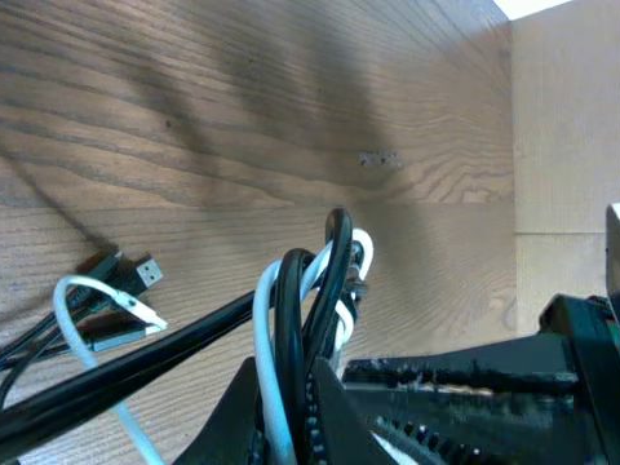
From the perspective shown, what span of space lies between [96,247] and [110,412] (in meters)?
0.089

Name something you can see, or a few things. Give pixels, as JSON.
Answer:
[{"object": "white cable", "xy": [265, 349]}, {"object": "black cable", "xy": [131, 376]}]

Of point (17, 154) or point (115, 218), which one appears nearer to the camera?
point (17, 154)

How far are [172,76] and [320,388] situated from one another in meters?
0.227

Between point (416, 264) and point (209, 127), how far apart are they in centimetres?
32.0

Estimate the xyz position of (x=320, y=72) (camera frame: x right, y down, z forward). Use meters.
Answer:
(0.009, -0.137, 0.362)

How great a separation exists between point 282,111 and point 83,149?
0.517 feet

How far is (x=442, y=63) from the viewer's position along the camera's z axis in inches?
22.43

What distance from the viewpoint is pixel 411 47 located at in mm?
497

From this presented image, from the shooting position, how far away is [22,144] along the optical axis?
0.186 metres

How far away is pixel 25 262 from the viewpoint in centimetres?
18.7

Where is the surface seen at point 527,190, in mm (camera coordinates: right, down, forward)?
(415, -80, 823)

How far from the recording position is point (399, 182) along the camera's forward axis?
18.61 inches

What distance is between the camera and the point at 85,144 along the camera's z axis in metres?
0.209

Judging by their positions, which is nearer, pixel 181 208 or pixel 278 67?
pixel 181 208

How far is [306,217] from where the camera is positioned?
1.140ft

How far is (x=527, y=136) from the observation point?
81.8 cm

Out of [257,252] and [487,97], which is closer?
[257,252]
